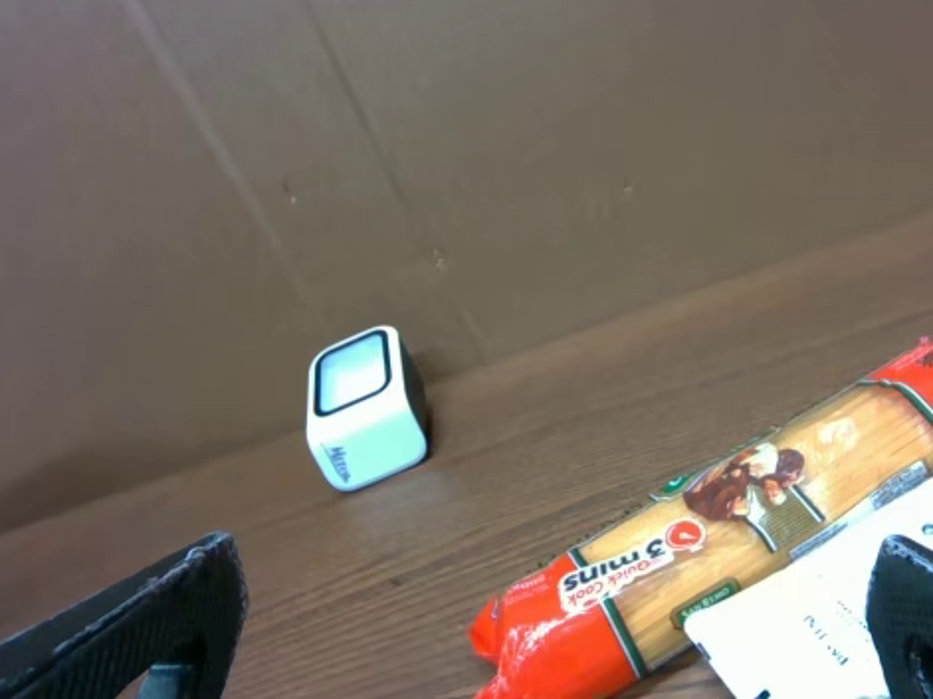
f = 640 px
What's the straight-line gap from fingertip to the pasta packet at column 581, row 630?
Around 20.4 cm
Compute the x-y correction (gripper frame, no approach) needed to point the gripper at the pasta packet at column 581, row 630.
1.1 cm right; 15.9 cm down
